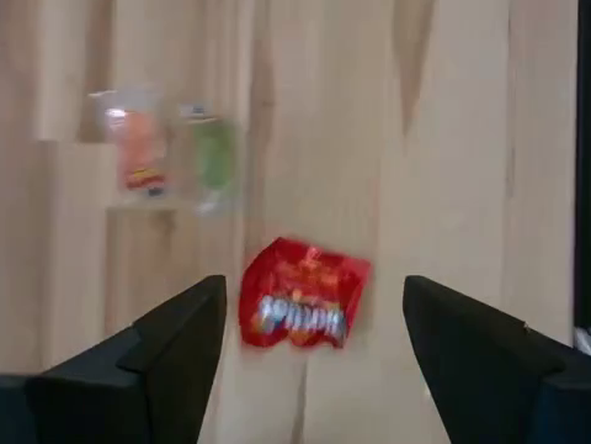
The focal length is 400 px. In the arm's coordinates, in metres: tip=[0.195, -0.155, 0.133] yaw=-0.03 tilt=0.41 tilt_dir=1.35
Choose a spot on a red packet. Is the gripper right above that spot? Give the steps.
Red packet: pixel (301, 296)
Going straight down, the gripper lands at: (283, 268)
Offset right in the image ≈ 0.011 m
Offset up in the image ≈ -0.017 m
Image right, in the arm's axes = (cos(yaw), sin(yaw)) = (cos(-0.03), sin(-0.03)) = (1.000, -0.030)
Image up, in the arm's axes = (-sin(yaw), cos(yaw)) = (0.030, 1.000)
Move = offset right * image right + offset up * image up = 0.011 * (1.000, -0.030) + (-0.017) * (0.030, 1.000) = (0.010, -0.017) m
New position = tip + move = (0.195, -0.155) + (0.010, -0.017) = (0.205, -0.172) m
Length of the move = sqrt(0.010^2 + (-0.017)^2) = 0.01972 m
Lined up (within 0.02 m)? 0.01972 < 0.02, so yes
